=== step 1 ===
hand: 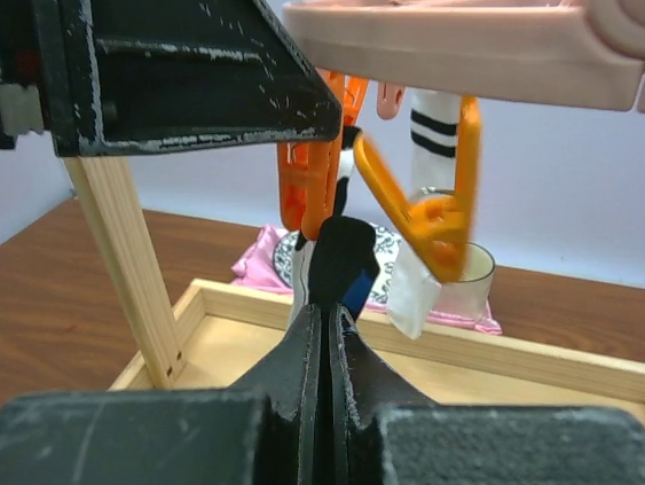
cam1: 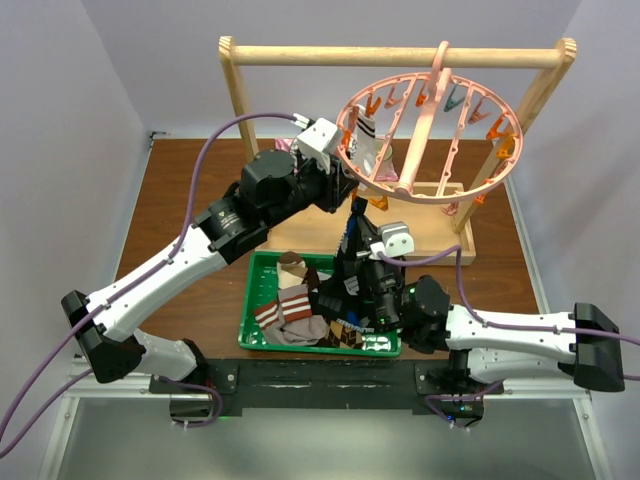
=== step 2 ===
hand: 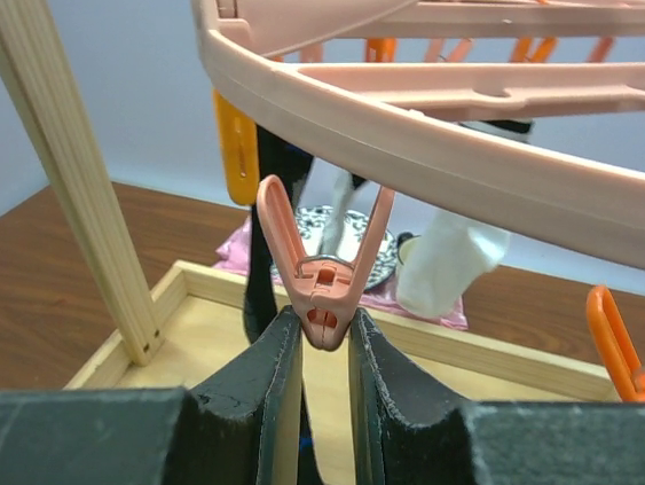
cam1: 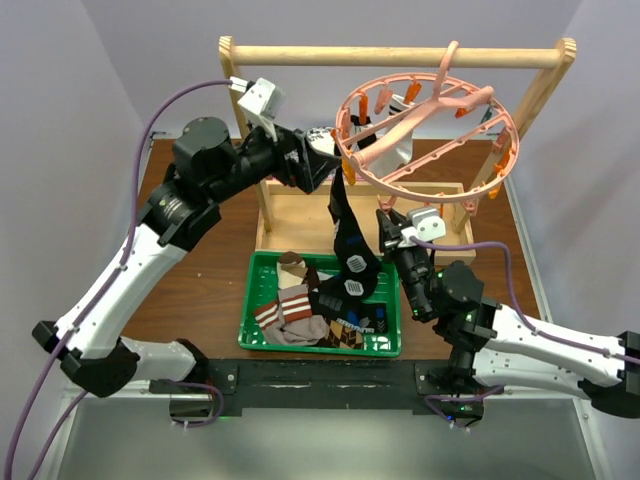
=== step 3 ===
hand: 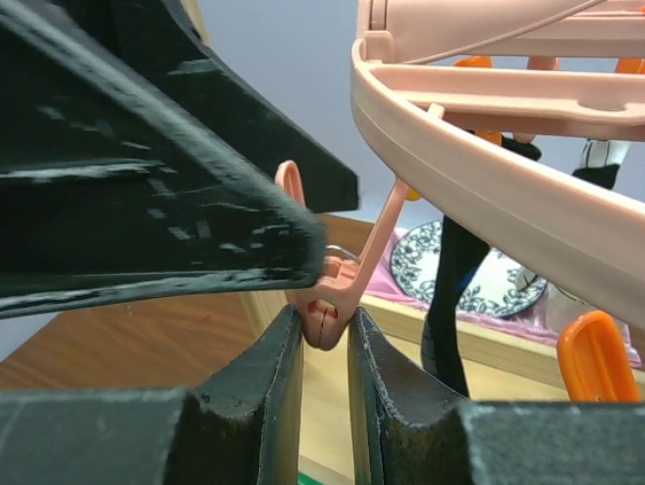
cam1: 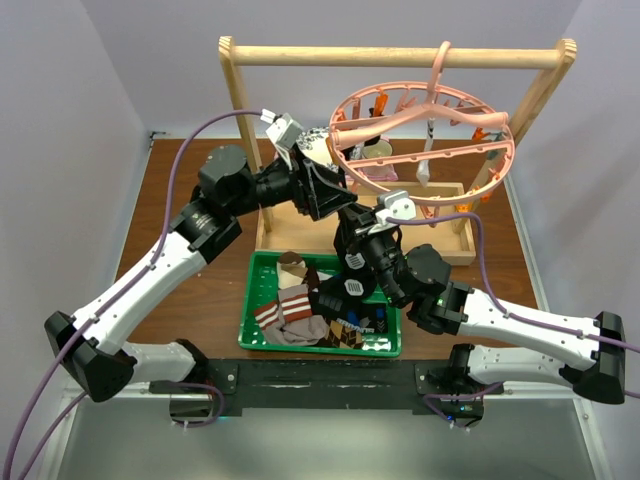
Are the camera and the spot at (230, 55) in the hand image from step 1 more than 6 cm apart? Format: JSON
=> {"value": true}
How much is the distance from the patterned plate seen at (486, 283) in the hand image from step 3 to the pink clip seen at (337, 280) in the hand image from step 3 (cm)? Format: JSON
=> {"value_cm": 54.6}
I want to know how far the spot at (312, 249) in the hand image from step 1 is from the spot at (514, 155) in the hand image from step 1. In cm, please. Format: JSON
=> {"value_cm": 57.1}
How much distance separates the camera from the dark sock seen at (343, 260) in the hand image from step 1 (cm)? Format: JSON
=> {"value_cm": 14.9}
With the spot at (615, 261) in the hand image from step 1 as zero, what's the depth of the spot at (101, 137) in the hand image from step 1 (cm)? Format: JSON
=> {"value_cm": -59.2}
